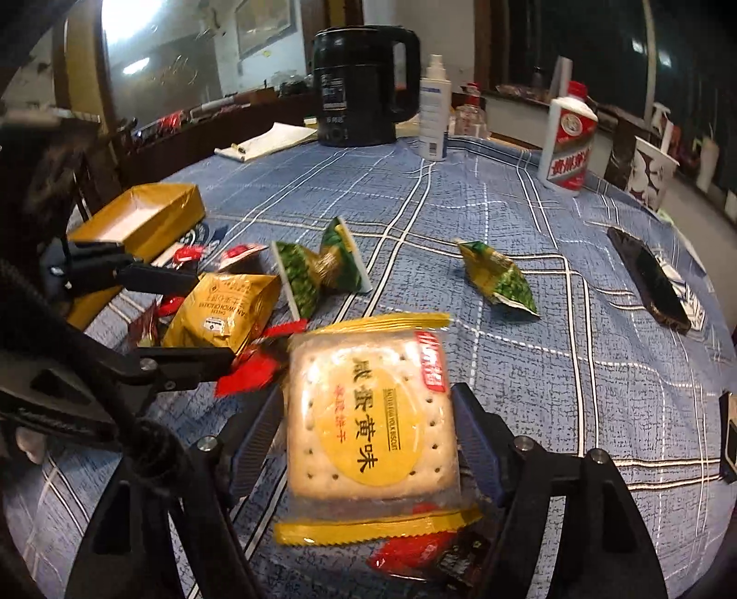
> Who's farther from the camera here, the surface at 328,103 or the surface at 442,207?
The surface at 328,103
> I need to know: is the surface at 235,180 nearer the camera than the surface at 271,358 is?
No
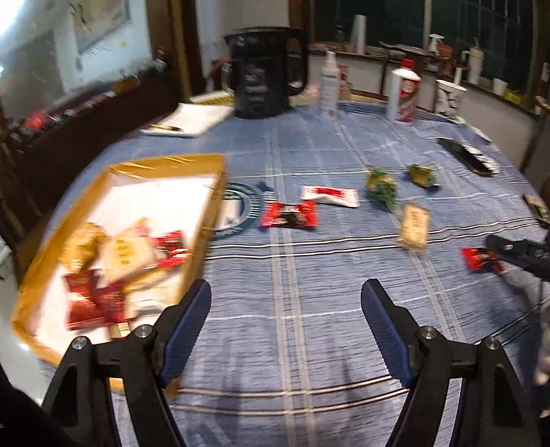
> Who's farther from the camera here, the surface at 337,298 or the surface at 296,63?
The surface at 296,63
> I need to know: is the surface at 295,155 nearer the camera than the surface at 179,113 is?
Yes
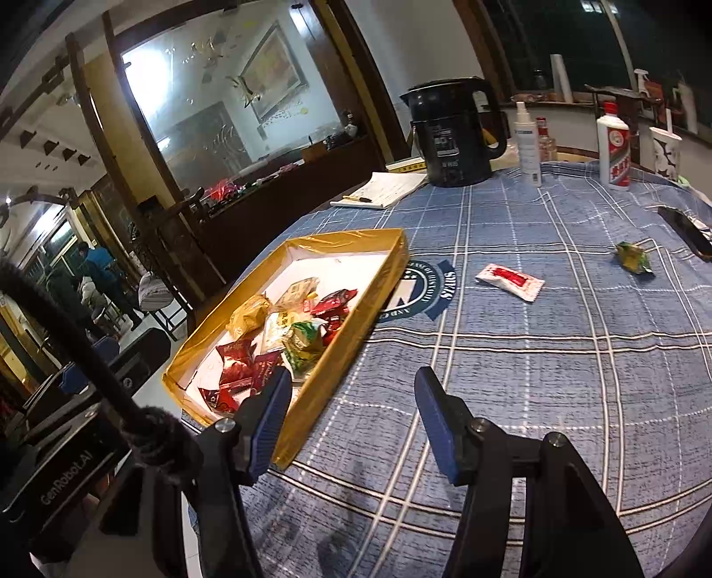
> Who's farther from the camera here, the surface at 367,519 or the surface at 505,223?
The surface at 505,223
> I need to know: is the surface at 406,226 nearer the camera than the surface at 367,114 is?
Yes
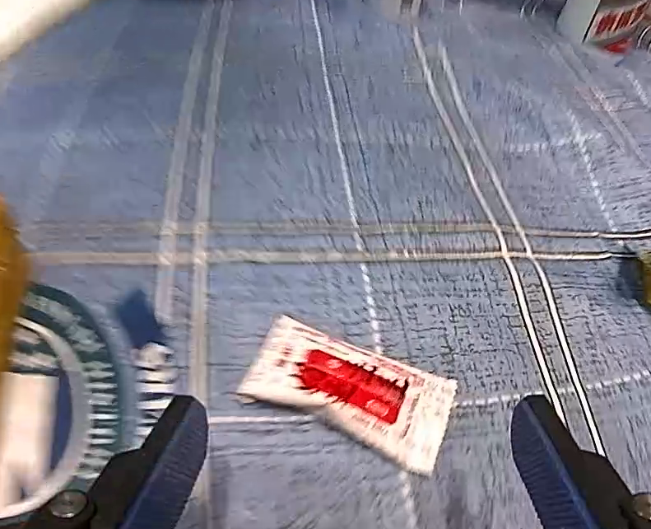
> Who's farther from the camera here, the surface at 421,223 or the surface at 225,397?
The surface at 421,223
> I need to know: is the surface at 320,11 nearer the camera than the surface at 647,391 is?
No
